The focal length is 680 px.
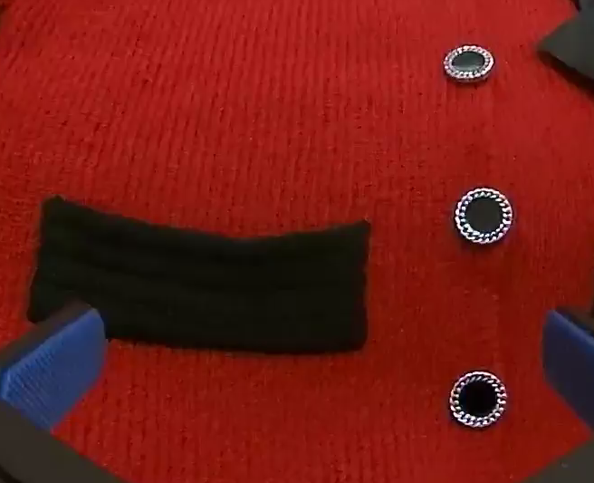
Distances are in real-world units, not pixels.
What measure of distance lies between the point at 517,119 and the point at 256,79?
108 millimetres

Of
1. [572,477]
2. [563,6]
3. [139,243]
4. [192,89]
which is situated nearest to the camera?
[572,477]

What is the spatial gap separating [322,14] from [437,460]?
195 millimetres

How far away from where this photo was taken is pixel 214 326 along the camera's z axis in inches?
9.28

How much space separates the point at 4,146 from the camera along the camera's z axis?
24.5 cm

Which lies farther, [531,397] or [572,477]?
[531,397]

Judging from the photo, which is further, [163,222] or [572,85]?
[572,85]

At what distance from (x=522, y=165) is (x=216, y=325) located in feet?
0.429

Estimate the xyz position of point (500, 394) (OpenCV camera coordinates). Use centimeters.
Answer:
(7.4, 5.8, 23.9)

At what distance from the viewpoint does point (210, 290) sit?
23.7cm

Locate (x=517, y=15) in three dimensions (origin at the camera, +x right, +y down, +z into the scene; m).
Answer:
(0.105, -0.106, 0.299)

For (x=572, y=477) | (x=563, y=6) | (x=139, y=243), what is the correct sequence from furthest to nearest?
1. (x=563, y=6)
2. (x=139, y=243)
3. (x=572, y=477)

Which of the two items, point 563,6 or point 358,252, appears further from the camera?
point 563,6

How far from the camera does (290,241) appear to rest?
241 millimetres

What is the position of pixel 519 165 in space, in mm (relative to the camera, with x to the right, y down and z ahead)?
(87, -29, 254)

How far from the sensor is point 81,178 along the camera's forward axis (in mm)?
244

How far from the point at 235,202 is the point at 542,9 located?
0.598ft

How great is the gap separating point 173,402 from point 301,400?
4.4 cm

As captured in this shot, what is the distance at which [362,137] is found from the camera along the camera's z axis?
0.259 m

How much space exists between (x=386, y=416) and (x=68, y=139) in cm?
15.7

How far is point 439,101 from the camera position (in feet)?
0.874

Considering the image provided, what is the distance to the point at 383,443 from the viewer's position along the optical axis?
0.231 metres

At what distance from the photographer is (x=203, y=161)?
251 millimetres
